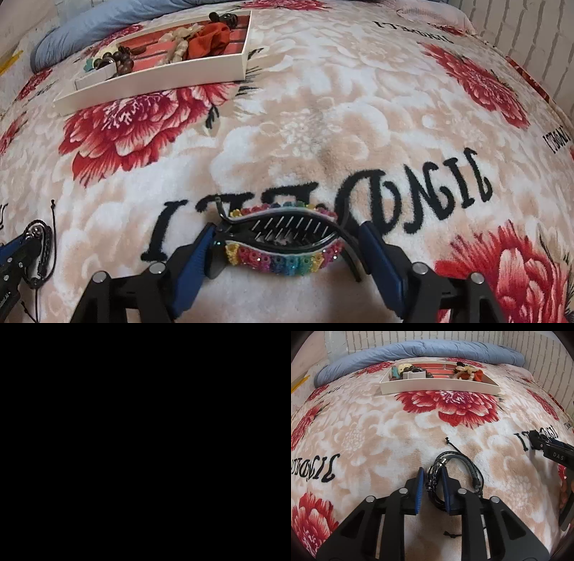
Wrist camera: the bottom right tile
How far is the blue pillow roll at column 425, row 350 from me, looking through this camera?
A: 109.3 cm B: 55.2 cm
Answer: B: 55.2 cm
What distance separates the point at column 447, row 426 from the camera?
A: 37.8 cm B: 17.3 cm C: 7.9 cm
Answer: B: 17.3 cm
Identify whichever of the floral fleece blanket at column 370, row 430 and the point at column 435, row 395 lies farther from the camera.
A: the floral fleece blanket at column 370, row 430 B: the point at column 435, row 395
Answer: B: the point at column 435, row 395
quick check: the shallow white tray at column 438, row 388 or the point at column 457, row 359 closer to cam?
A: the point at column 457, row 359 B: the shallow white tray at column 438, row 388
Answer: B: the shallow white tray at column 438, row 388
